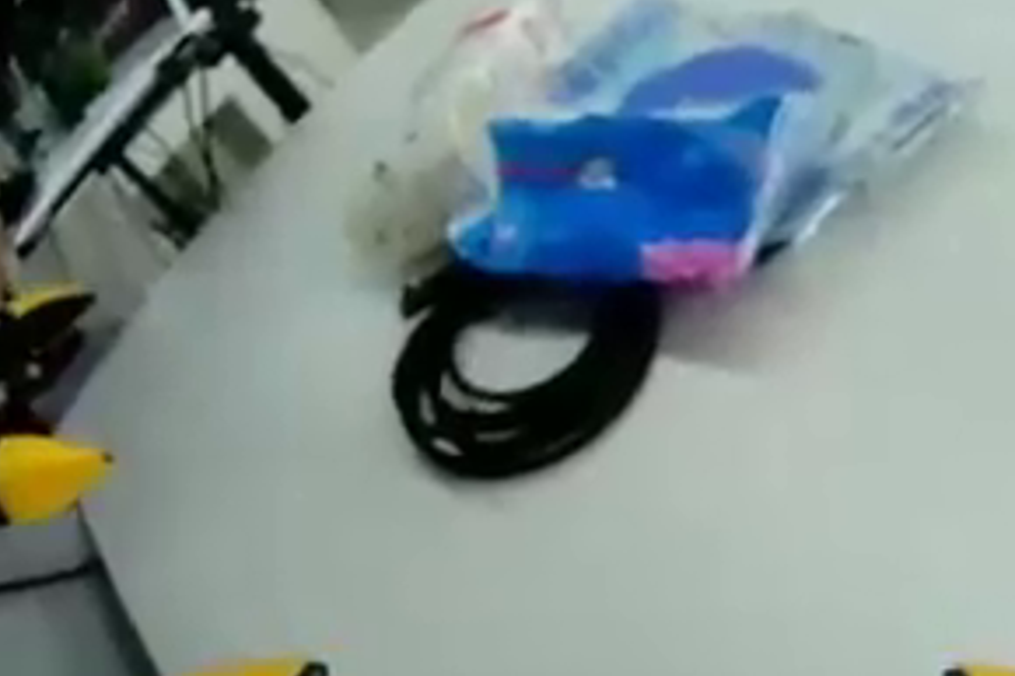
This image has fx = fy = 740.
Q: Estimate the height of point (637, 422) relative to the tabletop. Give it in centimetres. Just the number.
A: 0.0
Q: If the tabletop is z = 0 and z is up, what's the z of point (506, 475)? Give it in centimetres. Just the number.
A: 0.0
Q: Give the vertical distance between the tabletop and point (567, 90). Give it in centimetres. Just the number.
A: 2.0
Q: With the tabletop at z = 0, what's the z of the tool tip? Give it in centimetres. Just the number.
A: 5.1
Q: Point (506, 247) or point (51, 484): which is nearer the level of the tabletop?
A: point (506, 247)
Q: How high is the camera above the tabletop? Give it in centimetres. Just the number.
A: 17.3
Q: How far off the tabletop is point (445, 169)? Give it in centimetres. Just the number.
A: 5.4
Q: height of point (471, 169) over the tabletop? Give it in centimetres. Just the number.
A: 5.0
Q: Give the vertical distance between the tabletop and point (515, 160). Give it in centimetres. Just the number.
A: 4.5
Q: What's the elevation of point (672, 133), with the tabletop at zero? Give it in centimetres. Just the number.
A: 4.0
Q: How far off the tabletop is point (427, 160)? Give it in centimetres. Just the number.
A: 5.8
